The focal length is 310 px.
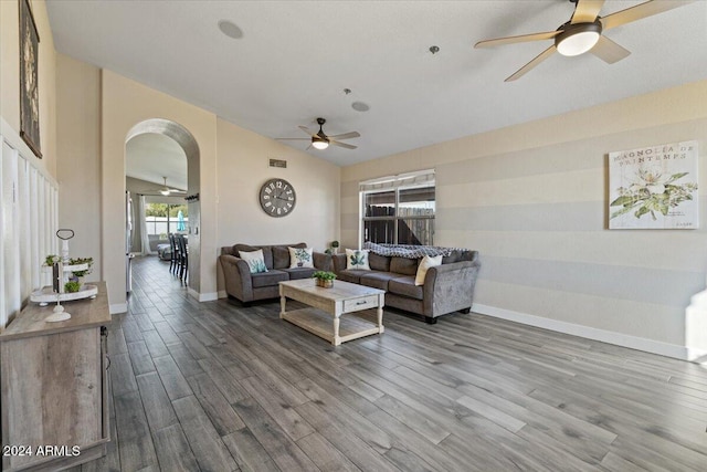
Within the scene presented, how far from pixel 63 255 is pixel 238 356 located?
1618mm

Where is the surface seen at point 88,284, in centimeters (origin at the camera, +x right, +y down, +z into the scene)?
(-235, 43, 279)

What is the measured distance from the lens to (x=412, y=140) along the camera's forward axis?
528cm

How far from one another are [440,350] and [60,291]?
310 cm

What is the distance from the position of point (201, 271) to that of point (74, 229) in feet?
5.73

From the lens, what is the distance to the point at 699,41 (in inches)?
100

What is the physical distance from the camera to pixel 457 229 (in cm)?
494

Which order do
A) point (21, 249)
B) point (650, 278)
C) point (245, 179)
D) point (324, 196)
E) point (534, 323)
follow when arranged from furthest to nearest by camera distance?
point (324, 196) → point (245, 179) → point (534, 323) → point (650, 278) → point (21, 249)

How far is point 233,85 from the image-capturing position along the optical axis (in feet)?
14.1

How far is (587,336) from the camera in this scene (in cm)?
364

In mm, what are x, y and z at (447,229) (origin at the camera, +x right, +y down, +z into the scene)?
(1523, -107, 5070)

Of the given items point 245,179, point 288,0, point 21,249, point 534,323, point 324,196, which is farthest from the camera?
point 324,196

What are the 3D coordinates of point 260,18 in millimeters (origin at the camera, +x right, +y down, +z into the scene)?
(-887, -2067, 2986)

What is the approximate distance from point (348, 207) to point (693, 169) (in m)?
5.29

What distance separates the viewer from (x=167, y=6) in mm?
3047

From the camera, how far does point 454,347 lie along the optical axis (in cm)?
334

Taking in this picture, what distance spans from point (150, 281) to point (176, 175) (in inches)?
190

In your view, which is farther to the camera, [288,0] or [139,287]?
[139,287]

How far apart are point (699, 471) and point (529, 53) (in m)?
3.18

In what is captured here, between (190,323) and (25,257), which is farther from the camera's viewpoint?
(190,323)

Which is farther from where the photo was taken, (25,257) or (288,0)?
(288,0)

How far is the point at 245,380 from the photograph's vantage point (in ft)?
8.45

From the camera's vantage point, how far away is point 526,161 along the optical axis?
416 centimetres
